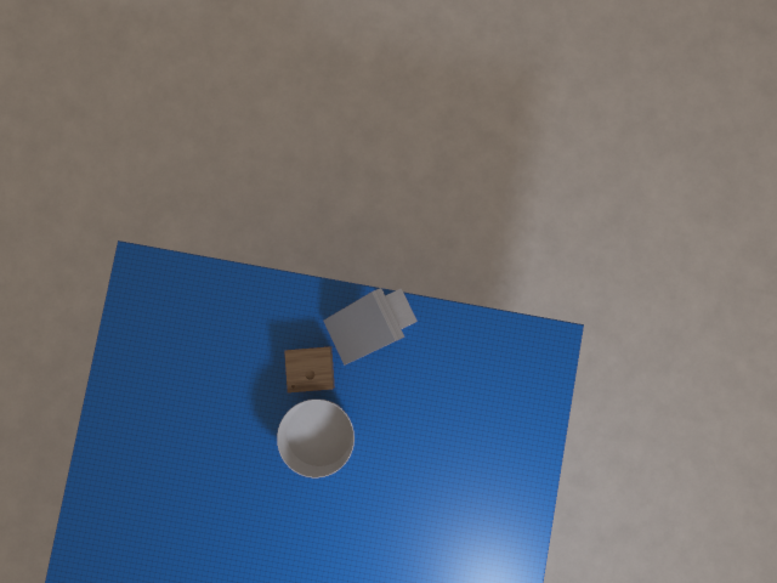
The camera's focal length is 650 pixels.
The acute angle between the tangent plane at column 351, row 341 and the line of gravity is 41°.
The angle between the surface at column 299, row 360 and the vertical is 90°.
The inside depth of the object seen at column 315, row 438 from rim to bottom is 6.1 cm.
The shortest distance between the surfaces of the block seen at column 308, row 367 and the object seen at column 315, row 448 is 1.5 cm.
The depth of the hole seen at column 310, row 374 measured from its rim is 0.6 cm.
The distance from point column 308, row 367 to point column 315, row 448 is 14.7 cm.
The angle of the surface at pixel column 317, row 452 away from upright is 90°.
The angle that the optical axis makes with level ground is 86°.
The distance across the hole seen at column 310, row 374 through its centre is 1.6 cm.
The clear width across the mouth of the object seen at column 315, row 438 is 12.5 cm.
